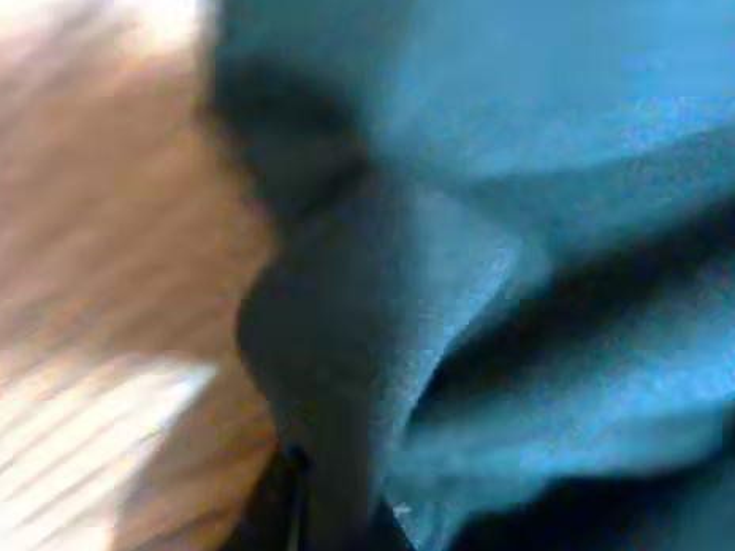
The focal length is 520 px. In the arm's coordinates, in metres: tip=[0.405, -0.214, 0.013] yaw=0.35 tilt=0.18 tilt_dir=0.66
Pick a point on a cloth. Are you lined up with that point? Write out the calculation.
Cloth: pixel (333, 390)
Spot straight below the gripper: (300, 403)
Gap right in the image ≈ 0.004 m
Gap up in the image ≈ 0.012 m
Image right, in the arm's axes = (cos(yaw), sin(yaw)) = (cos(0.35), sin(0.35)) = (0.939, 0.343)
Image up, in the arm's axes = (-sin(yaw), cos(yaw)) = (-0.343, 0.939)
Move = gap right · image right + gap up · image up = 0.004 · (0.939, 0.343) + 0.012 · (-0.343, 0.939) = (0.000, 0.013) m
Target = tip + move = (0.405, -0.214) + (0.000, 0.013) = (0.405, -0.201) m
Length of the move = √(0.000² + 0.013²) = 0.013 m
Lined up (within 0.02 m)? 0.013 < 0.02, so yes
